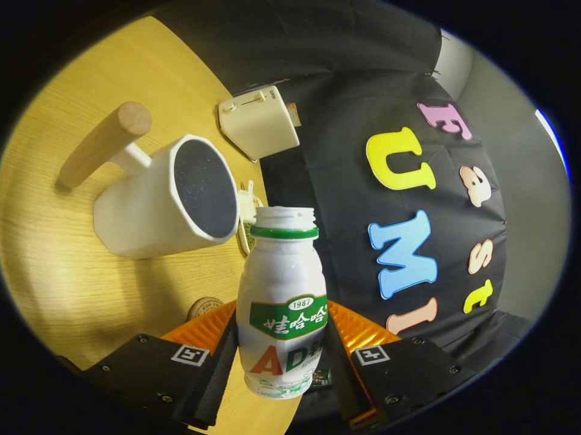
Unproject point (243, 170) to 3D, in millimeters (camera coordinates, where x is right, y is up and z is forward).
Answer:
(-117, 139, 480)

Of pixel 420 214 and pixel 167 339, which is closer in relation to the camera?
pixel 167 339

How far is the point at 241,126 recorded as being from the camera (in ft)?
1.203

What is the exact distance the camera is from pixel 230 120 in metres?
0.359

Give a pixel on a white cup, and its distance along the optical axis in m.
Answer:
(164,202), 0.086 m

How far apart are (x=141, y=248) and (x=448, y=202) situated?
908mm

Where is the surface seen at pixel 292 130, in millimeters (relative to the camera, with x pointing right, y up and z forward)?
(7, 232, 421)

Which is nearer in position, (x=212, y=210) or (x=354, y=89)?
(x=212, y=210)

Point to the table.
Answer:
[73,266]

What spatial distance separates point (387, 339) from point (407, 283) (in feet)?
2.349

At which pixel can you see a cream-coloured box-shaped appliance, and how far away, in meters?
[257,122], 0.364 meters

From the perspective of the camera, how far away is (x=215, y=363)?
6.1 centimetres

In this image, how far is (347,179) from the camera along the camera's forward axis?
684 mm

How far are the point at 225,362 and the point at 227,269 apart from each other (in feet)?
0.707

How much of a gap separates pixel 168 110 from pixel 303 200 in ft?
1.812

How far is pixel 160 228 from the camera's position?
95 mm

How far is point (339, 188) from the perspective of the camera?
688 millimetres

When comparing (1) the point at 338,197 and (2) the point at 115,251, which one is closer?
(2) the point at 115,251

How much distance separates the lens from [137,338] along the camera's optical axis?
5.6 cm

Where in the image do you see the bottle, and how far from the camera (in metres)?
(283, 302), 0.088 metres

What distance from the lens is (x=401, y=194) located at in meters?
0.651

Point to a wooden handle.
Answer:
(101, 145)

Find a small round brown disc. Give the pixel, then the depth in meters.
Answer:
(203, 307), 0.180 meters
